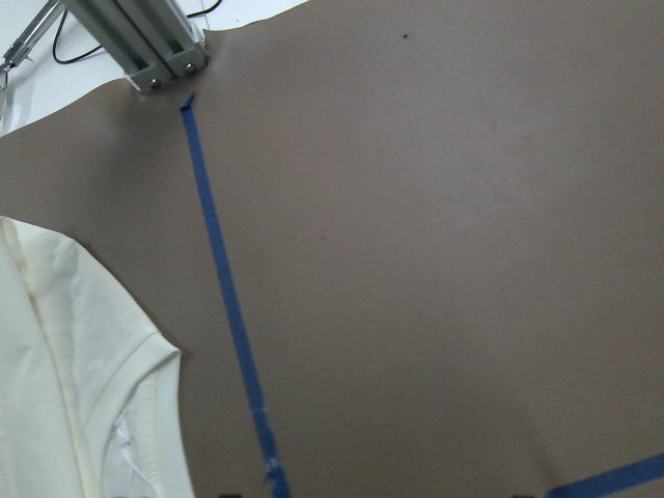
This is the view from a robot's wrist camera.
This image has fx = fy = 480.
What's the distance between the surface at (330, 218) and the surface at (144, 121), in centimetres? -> 19.2 centimetres
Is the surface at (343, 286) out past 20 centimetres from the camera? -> yes
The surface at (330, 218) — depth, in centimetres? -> 33.2 centimetres
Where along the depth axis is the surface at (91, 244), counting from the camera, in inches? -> 14.7 inches
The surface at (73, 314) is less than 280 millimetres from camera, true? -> no
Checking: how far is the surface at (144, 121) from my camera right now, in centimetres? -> 40.4 centimetres
